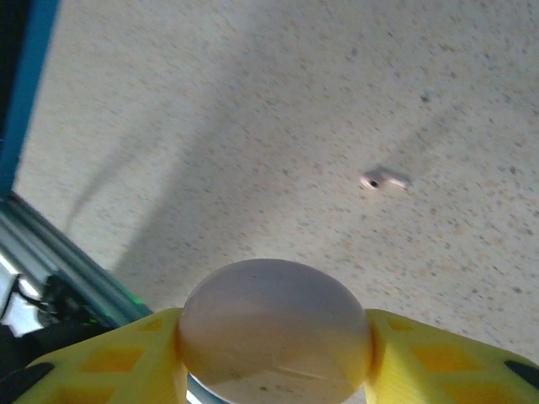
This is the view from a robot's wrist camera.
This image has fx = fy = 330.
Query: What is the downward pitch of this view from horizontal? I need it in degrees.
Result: 63°
